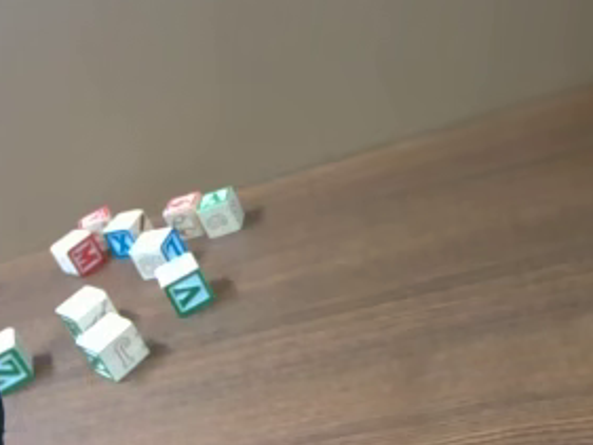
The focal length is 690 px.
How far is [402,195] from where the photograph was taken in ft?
1.813

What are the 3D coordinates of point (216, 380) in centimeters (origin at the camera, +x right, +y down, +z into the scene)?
(-4.9, 9.8, 44.0)

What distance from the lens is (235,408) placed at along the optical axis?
412 millimetres

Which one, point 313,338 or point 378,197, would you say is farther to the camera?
point 378,197

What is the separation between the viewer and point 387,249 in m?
0.491

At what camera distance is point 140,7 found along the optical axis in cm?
60.3

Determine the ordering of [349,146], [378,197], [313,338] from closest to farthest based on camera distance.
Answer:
1. [313,338]
2. [378,197]
3. [349,146]

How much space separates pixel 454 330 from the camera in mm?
396

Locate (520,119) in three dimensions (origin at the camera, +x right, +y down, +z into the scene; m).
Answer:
(0.197, -0.091, 0.587)

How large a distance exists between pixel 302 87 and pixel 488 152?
7.12 inches

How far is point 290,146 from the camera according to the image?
659 millimetres

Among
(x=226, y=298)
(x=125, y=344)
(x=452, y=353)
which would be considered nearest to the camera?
(x=452, y=353)

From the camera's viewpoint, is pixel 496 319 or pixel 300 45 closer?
pixel 496 319

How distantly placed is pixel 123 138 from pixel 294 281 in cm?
27.0

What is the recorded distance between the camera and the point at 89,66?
2.090 feet

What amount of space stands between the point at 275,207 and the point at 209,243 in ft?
0.217

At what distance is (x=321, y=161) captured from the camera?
0.664m

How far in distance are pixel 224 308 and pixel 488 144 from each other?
256 mm

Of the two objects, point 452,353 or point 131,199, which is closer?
point 452,353

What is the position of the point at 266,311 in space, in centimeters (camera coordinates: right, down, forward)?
(-2.0, 6.1, 48.3)

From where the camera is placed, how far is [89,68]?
2.094 feet

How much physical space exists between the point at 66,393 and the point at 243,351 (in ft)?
0.434

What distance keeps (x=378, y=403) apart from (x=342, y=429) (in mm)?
23
